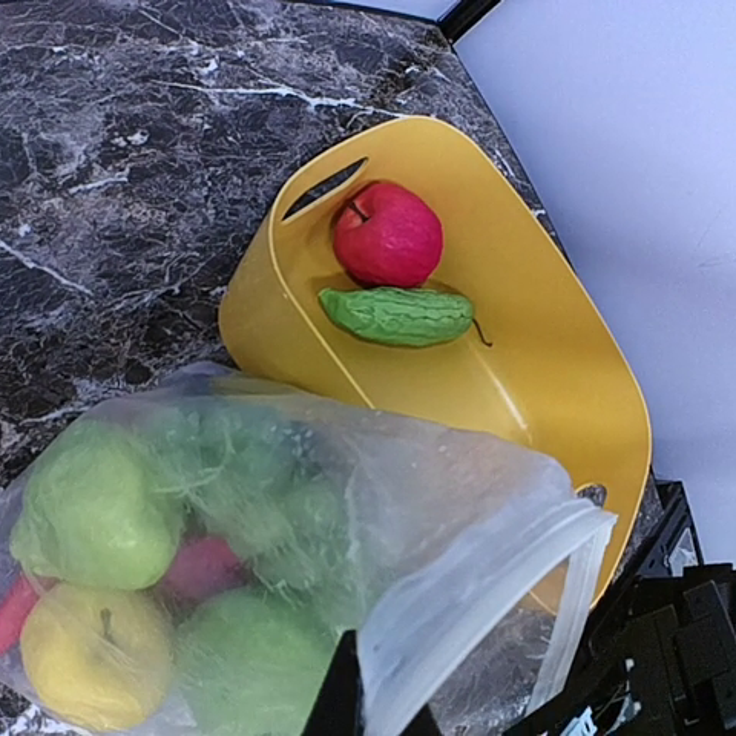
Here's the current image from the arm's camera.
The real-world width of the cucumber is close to 40mm.
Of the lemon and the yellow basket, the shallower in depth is the lemon.
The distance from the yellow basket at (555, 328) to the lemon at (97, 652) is 371mm.
